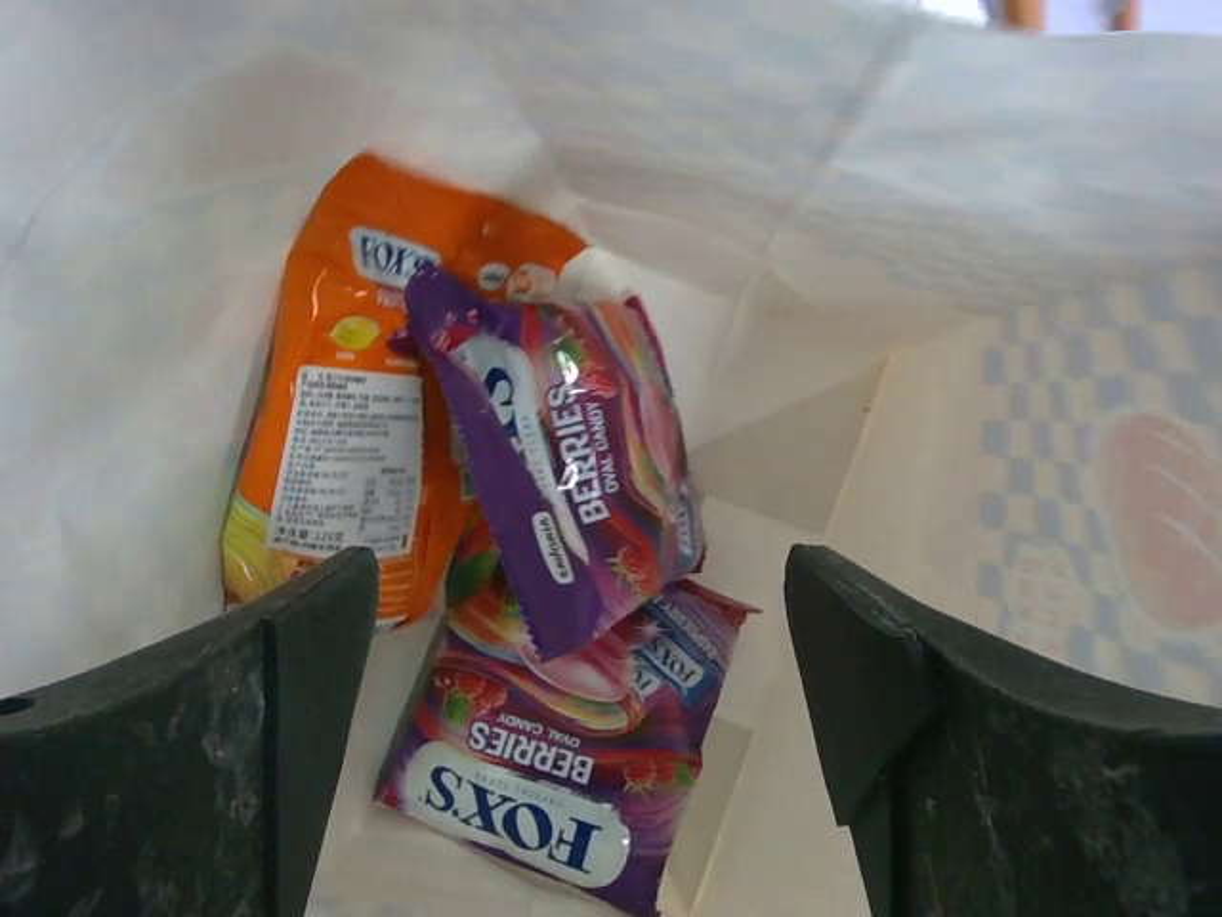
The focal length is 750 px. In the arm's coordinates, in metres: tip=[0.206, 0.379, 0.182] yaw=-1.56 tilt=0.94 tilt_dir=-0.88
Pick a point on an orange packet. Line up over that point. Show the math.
Orange packet: pixel (350, 463)
Spot straight below the gripper: (308, 436)
Offset right in the picture: about 0.012 m
Offset up in the picture: about -0.011 m
Picture right, in the arm's axes = (cos(yaw), sin(yaw)) = (cos(-1.56), sin(-1.56)) = (0.011, -1.000)
Picture up, in the arm's axes = (-sin(yaw), cos(yaw)) = (1.000, 0.011)
Move = offset right * picture right + offset up * picture up = 0.012 * (0.011, -1.000) + (-0.011) * (1.000, 0.011) = (-0.011, -0.012) m
Target = tip + move = (0.206, 0.379) + (-0.011, -0.012) = (0.195, 0.367) m
Length of the move = sqrt((-0.011)^2 + (-0.012)^2) = 0.016 m
Lined up before the move (within 0.02 m)? 0.016 < 0.02, so yes
